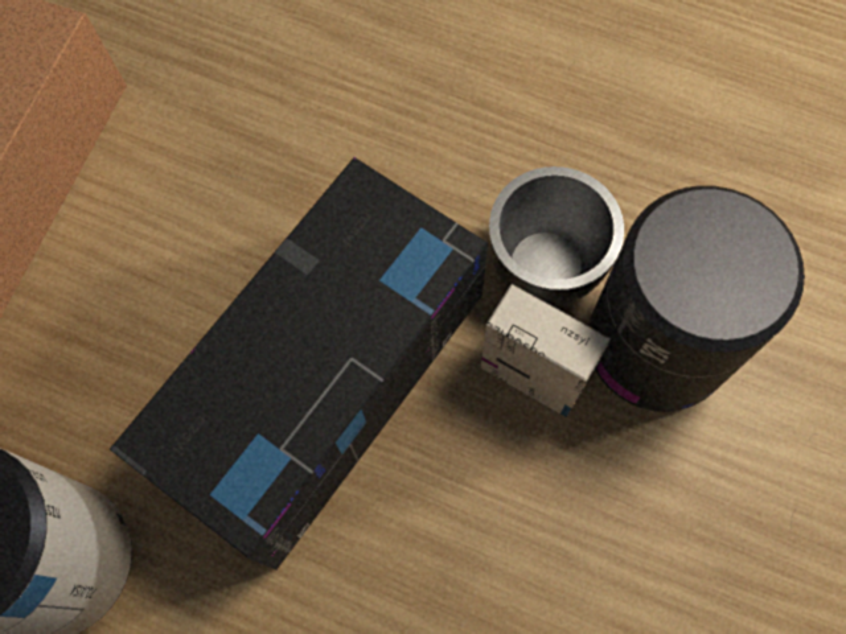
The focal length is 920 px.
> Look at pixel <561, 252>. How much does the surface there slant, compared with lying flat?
roughly 0 degrees
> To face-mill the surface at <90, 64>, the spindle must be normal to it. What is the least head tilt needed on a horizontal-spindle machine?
roughly 0 degrees
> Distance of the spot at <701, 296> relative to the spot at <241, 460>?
roughly 20 centimeters
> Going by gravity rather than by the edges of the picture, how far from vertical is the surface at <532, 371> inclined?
roughly 0 degrees
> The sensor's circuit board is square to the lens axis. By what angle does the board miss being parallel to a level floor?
roughly 19 degrees
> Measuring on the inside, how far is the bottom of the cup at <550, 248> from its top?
roughly 5 centimeters
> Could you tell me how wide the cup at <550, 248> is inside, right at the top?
roughly 6 centimeters
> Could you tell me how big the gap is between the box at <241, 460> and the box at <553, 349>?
roughly 2 centimeters
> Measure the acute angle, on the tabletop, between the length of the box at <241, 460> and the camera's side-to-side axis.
roughly 54 degrees
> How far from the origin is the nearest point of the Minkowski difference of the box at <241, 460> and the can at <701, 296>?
roughly 6 centimeters
